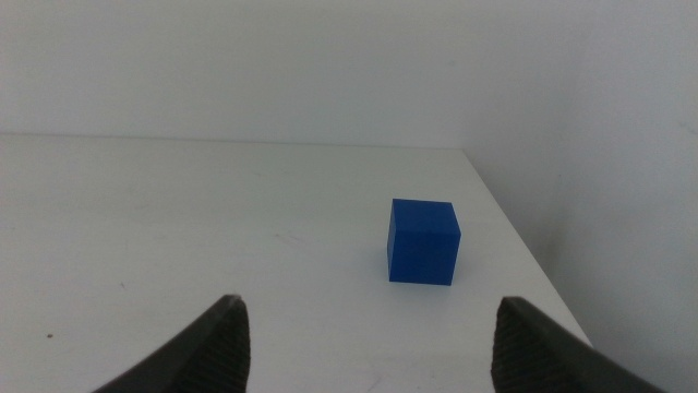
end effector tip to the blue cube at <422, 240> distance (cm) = 25.6
